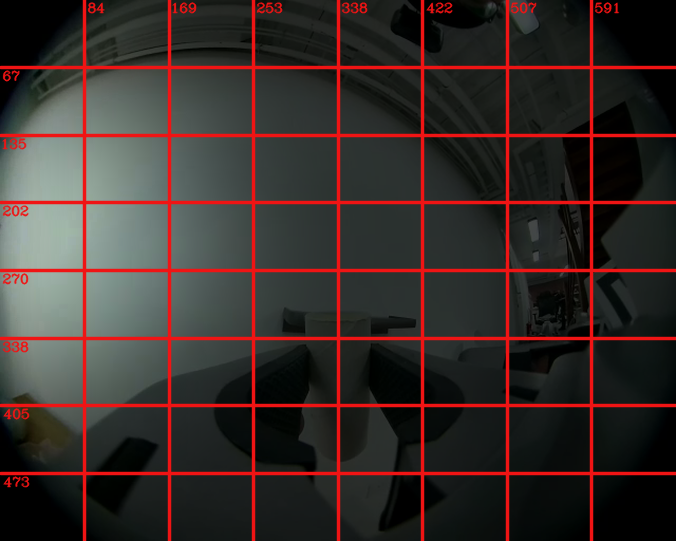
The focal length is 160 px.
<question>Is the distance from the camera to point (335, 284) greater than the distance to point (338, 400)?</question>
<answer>Yes</answer>
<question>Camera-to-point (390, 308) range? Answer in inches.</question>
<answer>17.1</answer>
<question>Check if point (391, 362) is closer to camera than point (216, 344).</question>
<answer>Yes</answer>
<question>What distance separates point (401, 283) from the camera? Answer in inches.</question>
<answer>18.8</answer>
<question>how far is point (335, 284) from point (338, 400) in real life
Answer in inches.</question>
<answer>11.9</answer>
